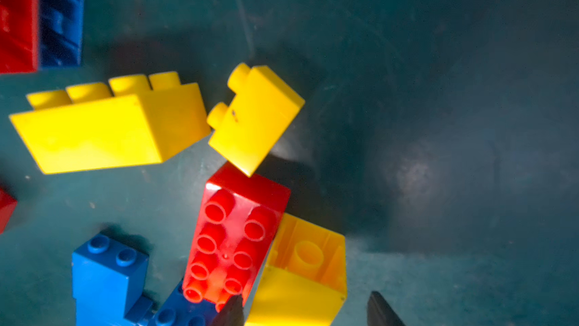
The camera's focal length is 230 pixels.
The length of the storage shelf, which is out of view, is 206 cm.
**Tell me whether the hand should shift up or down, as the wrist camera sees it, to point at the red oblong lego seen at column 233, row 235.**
Up

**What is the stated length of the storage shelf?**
206 cm

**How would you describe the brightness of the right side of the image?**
Mostly dark, with a faint glare

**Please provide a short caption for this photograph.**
Colourful toy building bricks lie scattered on a dark surface.

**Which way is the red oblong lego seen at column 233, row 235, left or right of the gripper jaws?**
Left

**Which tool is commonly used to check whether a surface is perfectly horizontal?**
A spirit level

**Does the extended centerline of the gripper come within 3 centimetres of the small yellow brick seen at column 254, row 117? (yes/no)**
No

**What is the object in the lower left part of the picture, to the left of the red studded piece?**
A blue toy building brick

